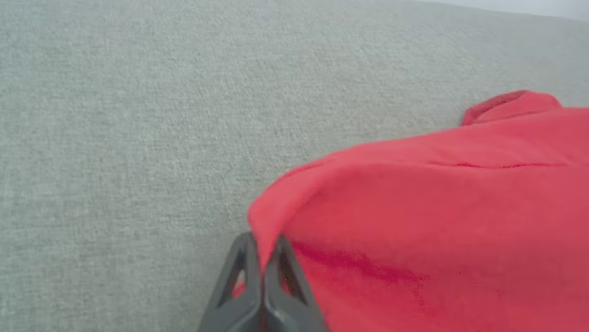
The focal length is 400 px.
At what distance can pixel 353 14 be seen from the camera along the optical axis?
0.34 metres

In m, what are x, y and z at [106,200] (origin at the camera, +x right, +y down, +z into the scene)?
(-0.078, 0.013, 0.157)

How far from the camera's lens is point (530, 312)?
161mm

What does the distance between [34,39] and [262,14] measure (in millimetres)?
151

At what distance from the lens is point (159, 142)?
0.19 metres

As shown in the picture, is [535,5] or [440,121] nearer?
[440,121]

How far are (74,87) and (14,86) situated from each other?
2.8cm

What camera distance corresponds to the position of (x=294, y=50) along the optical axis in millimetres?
273

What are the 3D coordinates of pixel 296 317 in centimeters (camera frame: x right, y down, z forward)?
(0.1, 2.9, 7.4)

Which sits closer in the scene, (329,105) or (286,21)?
(329,105)

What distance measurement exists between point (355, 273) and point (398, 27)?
0.25m

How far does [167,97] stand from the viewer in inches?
8.18

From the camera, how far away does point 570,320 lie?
16.6 cm

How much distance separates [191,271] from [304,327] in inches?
3.48

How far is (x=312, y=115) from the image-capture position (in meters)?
0.23

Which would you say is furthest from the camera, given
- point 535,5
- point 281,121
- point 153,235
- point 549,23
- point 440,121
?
point 535,5

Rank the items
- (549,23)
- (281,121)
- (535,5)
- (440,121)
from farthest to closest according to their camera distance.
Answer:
(535,5) → (549,23) → (440,121) → (281,121)

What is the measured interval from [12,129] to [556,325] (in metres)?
0.25

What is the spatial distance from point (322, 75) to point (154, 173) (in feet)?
0.43

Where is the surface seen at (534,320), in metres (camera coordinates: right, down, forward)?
(0.097, 0.062, 0.161)

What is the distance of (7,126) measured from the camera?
0.17 m

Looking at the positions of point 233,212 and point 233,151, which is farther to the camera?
point 233,151

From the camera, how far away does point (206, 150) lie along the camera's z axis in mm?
191
